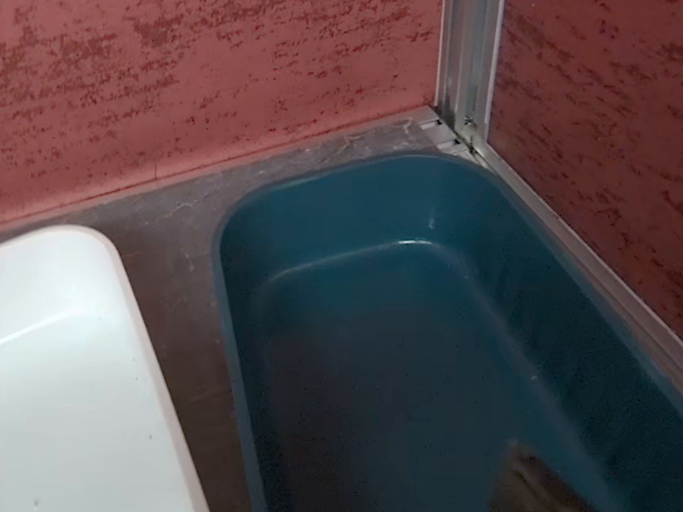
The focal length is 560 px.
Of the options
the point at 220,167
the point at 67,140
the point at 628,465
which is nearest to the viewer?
the point at 628,465

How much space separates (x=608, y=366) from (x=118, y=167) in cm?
36.3

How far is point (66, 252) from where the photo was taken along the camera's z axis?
31.9 cm

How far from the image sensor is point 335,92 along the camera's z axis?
491mm

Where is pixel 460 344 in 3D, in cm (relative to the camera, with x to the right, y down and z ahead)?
(6.0, 4.2, 33.9)

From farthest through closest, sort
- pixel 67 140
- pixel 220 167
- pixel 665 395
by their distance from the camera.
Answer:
pixel 220 167
pixel 67 140
pixel 665 395

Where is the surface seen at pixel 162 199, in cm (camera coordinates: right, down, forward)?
(-14.4, -4.2, 43.0)

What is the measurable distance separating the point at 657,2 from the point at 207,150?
0.321 m

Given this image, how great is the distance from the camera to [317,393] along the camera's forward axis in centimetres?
31.8

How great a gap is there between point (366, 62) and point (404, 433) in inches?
11.58

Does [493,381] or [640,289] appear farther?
[640,289]

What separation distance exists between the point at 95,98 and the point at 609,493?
382 mm

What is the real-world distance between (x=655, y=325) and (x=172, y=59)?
36.8 cm

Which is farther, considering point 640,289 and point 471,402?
point 640,289

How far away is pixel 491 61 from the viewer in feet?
1.610

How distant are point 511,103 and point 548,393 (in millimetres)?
254

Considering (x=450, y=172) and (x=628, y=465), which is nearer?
(x=628, y=465)

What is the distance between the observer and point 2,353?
0.329m

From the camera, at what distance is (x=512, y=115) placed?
49.5cm

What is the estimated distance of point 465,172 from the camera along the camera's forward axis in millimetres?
342

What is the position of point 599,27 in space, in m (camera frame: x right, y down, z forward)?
(0.155, -0.136, 0.381)

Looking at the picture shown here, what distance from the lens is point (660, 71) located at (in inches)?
13.89

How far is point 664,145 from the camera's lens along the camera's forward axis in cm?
37.1
